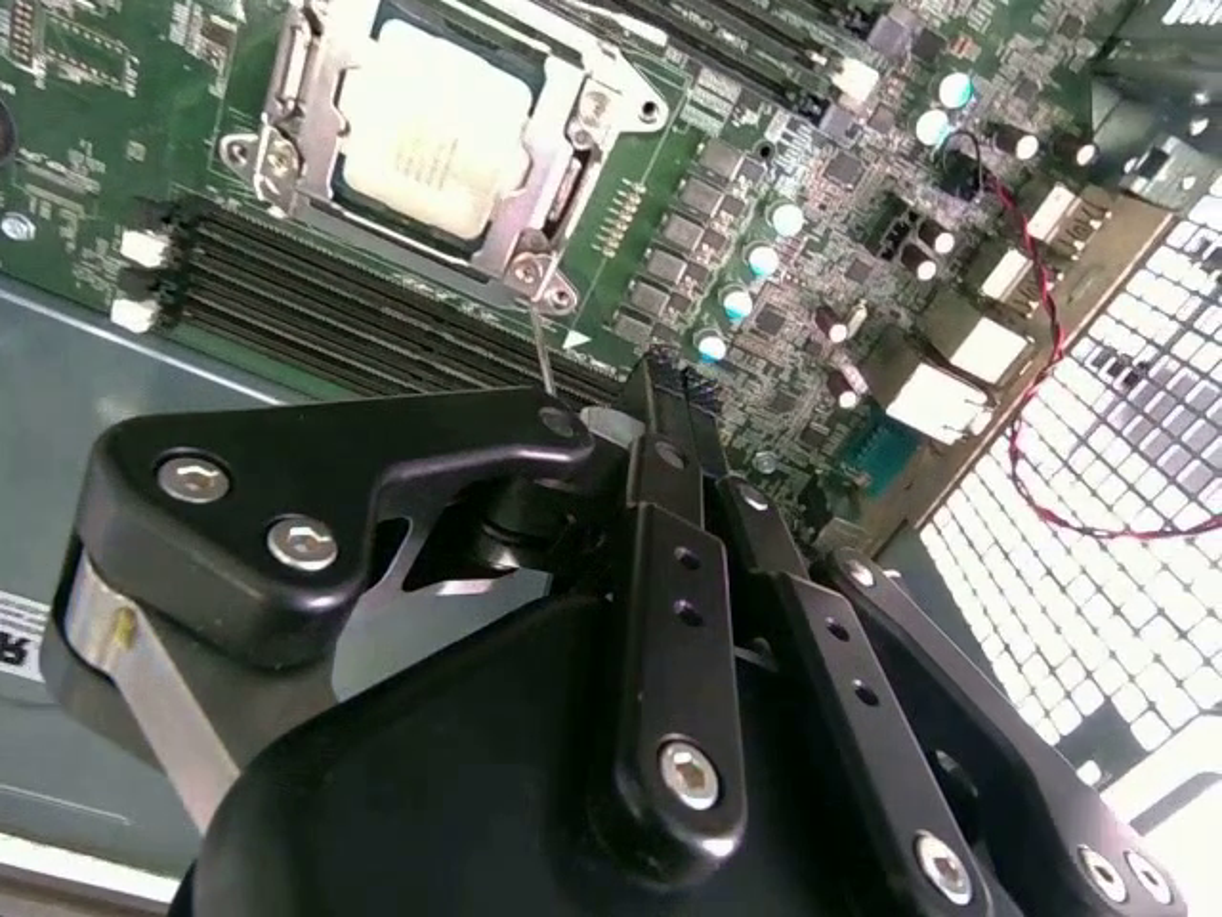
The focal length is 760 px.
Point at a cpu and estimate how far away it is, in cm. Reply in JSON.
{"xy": [436, 128], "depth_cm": 18.9}
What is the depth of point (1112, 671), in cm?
14.3
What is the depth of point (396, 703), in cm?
6.5
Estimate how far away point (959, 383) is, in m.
0.200
